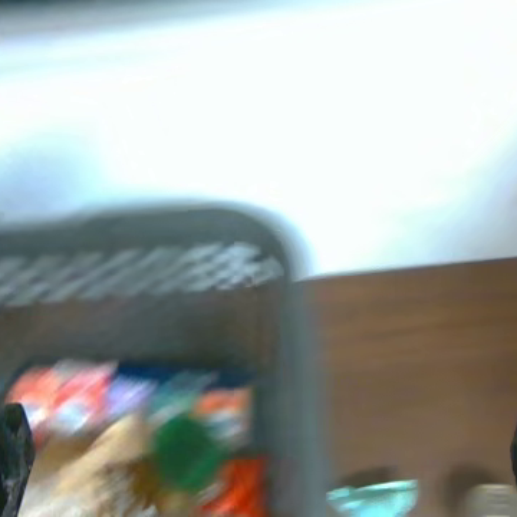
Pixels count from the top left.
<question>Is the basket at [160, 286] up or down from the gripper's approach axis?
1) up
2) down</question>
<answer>2)</answer>
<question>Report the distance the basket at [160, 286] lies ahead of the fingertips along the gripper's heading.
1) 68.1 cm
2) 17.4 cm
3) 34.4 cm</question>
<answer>3)</answer>
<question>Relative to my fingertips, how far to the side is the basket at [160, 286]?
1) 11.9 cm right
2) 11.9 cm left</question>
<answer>2)</answer>
